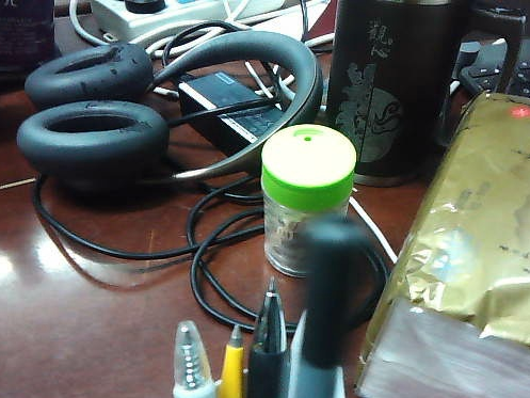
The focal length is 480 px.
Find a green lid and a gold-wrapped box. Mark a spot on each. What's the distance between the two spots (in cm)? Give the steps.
Green lid: at (306, 196), depth ~ 24.8 cm
Gold-wrapped box: at (498, 245), depth ~ 19.2 cm
Offset across the image ~ 7.6 cm
Depth offset = 24.8 - 19.2 = 5.6 cm
Distance = sqrt(offset across the image**2 + depth offset**2) = sqrt(7.6**2 + 5.6**2) = 9.4 cm
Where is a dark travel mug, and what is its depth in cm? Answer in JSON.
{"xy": [392, 84], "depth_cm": 31.0}
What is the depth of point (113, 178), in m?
0.327
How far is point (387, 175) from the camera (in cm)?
36.2
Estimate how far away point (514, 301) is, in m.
0.178
